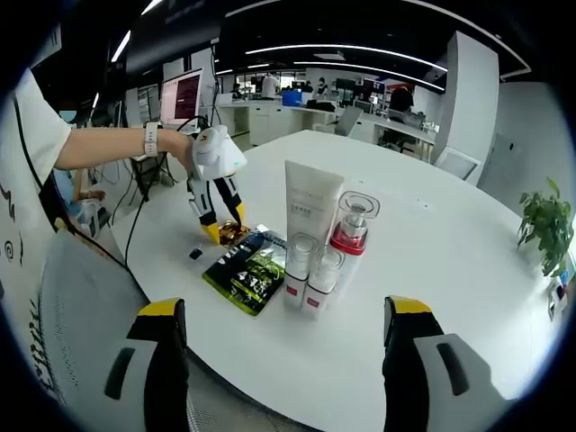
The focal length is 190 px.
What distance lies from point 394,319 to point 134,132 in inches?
14.72

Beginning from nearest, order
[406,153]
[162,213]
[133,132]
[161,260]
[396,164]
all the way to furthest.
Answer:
[133,132] < [161,260] < [162,213] < [396,164] < [406,153]

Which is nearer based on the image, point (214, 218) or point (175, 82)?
point (214, 218)

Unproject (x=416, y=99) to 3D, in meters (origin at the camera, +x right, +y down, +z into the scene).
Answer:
(3.823, -3.425, 3.785)

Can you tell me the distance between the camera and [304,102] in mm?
2505

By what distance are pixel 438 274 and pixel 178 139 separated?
52.9 cm

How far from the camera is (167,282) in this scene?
0.27 m

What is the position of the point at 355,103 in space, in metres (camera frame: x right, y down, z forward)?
(1.447, -2.330, 3.216)

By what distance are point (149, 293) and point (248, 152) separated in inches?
25.51

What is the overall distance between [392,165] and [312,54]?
5663 mm

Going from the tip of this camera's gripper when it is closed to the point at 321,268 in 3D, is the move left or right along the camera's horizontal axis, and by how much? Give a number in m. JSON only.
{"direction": "right", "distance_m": 0.023}

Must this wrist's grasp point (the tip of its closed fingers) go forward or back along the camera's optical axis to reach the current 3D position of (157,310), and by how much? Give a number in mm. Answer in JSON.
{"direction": "back", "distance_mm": 52}

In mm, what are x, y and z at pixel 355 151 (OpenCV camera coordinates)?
(327, -305, 816)

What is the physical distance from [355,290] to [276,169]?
45.9 cm

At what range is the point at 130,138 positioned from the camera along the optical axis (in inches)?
8.14

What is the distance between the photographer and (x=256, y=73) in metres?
4.64

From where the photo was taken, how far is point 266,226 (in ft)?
1.27

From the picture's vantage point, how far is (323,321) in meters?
0.23

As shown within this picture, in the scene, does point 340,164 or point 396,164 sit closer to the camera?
point 340,164

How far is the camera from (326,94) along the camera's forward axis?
4.85m

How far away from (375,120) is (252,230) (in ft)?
8.40

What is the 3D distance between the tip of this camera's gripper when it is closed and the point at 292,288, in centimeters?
9.0

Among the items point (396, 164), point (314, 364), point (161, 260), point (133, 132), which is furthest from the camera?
point (396, 164)

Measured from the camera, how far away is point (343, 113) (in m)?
1.97

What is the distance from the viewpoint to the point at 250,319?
231 millimetres

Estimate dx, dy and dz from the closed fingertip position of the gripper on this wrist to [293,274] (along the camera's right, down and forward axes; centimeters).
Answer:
(-0.2, 0.7, 7.0)

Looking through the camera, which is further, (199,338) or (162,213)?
(162,213)
